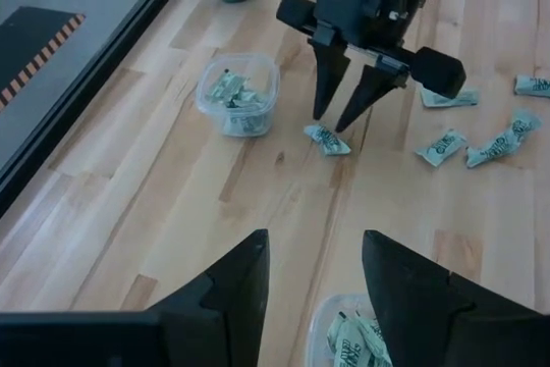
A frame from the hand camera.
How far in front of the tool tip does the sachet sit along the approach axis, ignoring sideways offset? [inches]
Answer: 10 inches
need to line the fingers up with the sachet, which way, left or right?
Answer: Right
